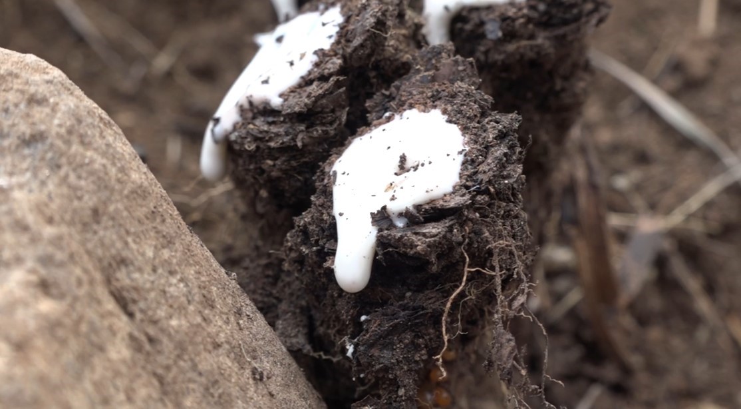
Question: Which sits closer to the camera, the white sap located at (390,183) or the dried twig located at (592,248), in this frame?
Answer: white sap

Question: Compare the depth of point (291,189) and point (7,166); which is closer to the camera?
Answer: point (7,166)

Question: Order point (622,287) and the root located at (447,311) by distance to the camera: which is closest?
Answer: root located at (447,311)

